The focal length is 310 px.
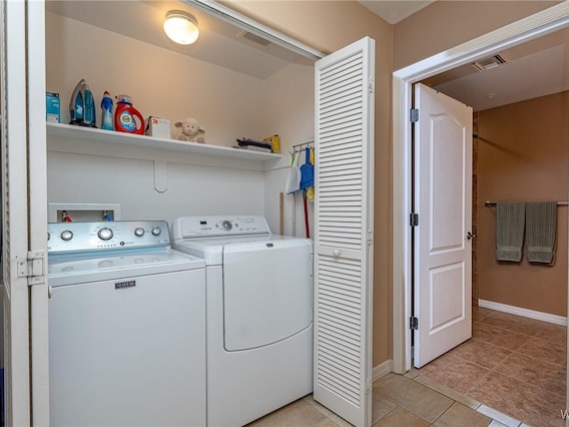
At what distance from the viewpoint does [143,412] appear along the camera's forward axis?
4.56 ft

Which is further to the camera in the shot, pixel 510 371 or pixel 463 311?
pixel 463 311

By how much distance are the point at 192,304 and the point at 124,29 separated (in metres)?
1.95

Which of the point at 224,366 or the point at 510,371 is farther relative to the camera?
the point at 510,371

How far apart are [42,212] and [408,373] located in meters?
2.39

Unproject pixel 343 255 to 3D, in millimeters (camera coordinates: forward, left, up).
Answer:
(1751, -341, -240)

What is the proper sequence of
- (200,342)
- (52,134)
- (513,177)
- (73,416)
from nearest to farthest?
(73,416), (200,342), (52,134), (513,177)

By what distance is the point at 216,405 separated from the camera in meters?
1.58

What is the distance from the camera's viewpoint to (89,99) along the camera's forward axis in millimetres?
1899

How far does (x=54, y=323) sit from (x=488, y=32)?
2559 millimetres

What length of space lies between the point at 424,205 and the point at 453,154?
63 cm

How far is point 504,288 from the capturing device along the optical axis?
3487 mm

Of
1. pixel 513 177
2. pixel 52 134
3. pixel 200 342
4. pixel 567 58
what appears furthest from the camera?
pixel 513 177

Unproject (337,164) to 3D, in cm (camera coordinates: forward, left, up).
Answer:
(179, -31, 29)

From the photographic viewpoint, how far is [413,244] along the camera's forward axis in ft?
7.32

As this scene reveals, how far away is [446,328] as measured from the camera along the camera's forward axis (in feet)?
8.16

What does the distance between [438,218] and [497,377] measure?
3.94 ft

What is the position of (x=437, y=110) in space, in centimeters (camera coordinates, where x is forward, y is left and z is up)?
(237, -121, 81)

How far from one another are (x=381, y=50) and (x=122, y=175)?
202 cm

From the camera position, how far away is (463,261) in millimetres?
2635

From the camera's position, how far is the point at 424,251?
2259 mm

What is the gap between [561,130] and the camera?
10.1 feet
